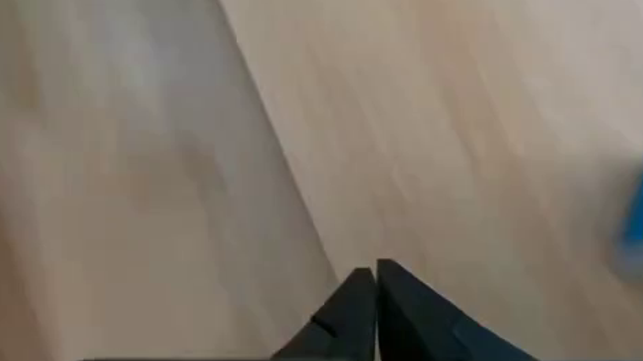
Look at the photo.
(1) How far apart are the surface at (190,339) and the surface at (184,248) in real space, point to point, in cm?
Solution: 3.4 cm
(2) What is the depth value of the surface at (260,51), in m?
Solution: 0.195 m
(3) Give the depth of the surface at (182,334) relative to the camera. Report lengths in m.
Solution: 0.158 m
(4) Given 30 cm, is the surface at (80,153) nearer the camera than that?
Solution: Yep
